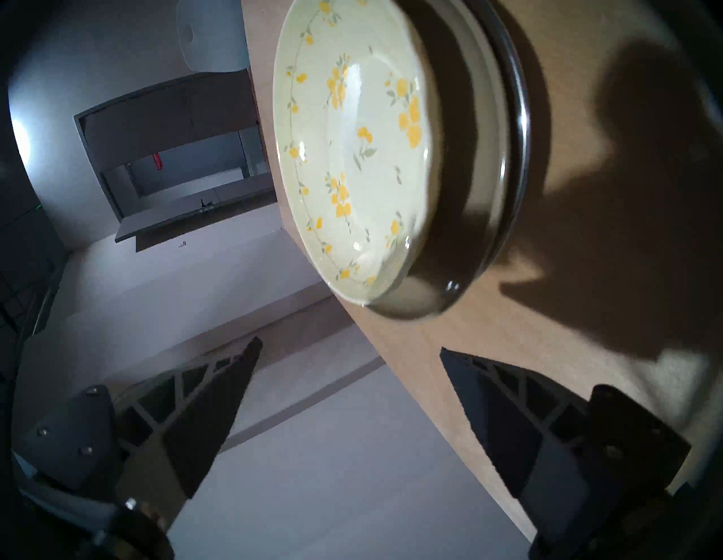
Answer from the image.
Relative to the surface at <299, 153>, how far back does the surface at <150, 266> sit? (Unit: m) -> 2.35
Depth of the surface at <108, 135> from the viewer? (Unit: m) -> 2.56
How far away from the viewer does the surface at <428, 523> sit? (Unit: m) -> 1.02
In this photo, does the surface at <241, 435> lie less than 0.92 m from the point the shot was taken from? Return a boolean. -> False
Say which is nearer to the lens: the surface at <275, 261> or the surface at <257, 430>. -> surface at <257, 430>
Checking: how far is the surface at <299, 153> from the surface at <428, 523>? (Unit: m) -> 1.46
